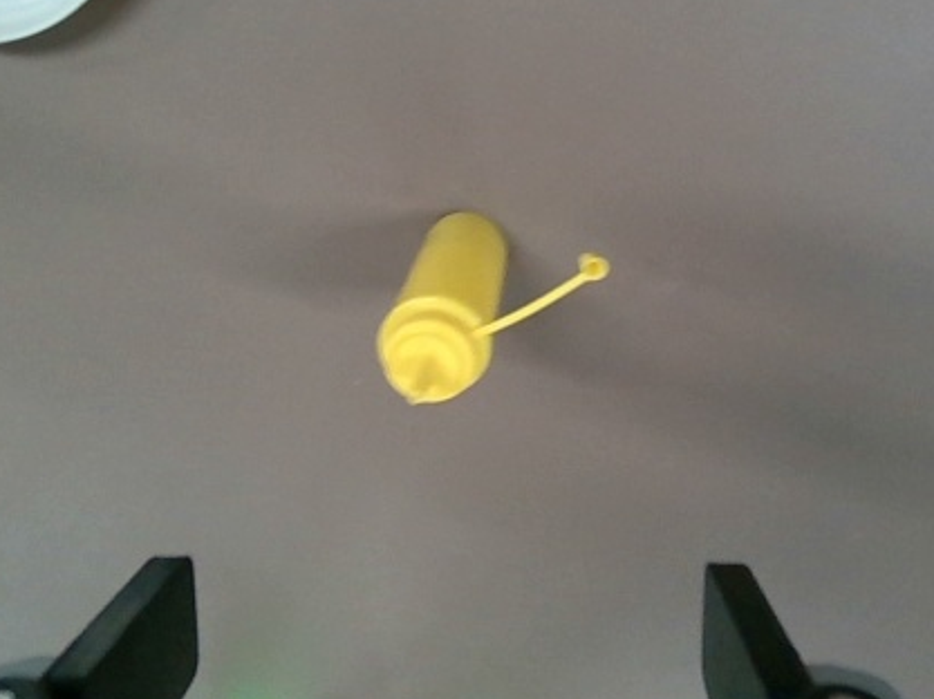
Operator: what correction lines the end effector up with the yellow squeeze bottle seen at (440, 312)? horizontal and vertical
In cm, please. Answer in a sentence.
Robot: For the TCP to aim directly at the yellow squeeze bottle seen at (440, 312), the required in-plane correction is 1.9 cm to the left and 1.6 cm up.
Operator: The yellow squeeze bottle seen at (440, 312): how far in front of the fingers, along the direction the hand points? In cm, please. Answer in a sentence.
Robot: Along the gripper's pointing direction, the yellow squeeze bottle seen at (440, 312) lies ahead of the fingertips by 20.8 cm.
